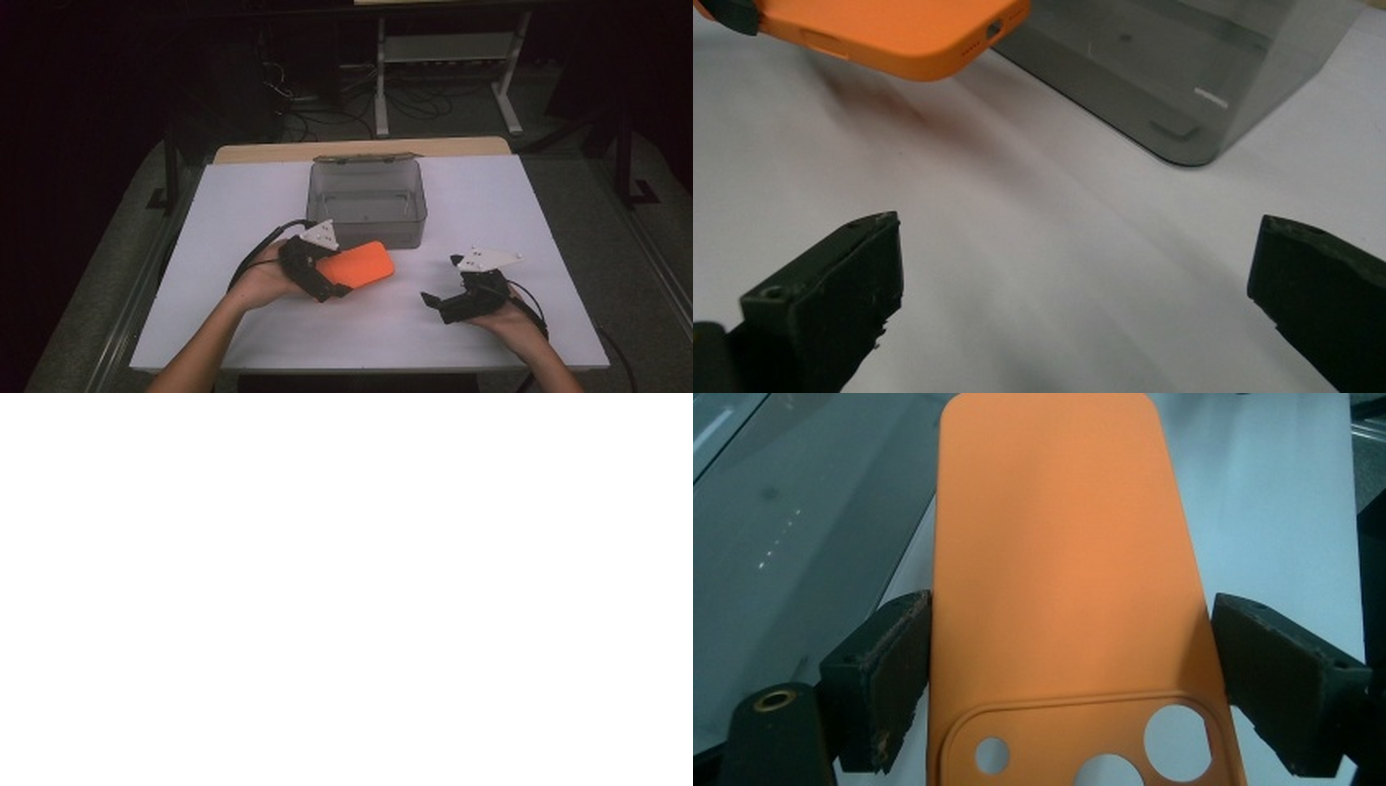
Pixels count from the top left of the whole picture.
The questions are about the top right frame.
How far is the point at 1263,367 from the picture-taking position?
0.123 m

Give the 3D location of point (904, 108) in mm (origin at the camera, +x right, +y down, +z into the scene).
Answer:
(-83, -54, 220)

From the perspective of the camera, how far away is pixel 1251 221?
0.531ft

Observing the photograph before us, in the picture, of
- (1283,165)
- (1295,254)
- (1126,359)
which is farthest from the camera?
(1283,165)

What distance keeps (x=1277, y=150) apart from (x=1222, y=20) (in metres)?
0.093

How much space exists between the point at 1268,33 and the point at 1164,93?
0.090 m

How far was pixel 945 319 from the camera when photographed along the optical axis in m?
0.136

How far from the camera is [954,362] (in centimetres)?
12.7

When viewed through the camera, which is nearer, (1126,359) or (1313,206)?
(1126,359)

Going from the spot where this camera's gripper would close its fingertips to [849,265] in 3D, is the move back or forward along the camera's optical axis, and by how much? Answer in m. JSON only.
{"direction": "back", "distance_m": 0.051}

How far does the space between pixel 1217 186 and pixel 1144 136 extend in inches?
1.77

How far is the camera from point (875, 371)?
0.125 metres

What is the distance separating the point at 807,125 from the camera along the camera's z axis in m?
0.213

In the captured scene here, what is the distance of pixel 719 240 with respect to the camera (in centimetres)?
16.3

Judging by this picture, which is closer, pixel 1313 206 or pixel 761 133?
pixel 1313 206

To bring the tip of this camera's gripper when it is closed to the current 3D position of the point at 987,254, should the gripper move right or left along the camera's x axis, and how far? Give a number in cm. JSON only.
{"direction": "left", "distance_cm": 3.1}

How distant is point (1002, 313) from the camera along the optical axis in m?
0.138

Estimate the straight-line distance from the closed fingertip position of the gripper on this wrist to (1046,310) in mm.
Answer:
46

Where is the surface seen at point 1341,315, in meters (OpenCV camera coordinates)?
(0.057, 0.023, 0.067)

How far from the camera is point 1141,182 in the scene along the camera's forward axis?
17.8 cm

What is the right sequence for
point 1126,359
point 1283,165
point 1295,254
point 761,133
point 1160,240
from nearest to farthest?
point 1295,254 < point 1126,359 < point 1160,240 < point 1283,165 < point 761,133

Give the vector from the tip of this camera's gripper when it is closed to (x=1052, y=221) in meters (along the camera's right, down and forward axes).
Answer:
(-0.002, 0.005, 0.052)

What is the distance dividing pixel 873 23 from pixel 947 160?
75 millimetres

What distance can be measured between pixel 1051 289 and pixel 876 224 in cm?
8.7

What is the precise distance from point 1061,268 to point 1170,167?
0.081 m

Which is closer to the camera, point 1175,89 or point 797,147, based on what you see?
point 797,147

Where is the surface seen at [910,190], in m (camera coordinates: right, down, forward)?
(-0.064, -0.003, 0.178)
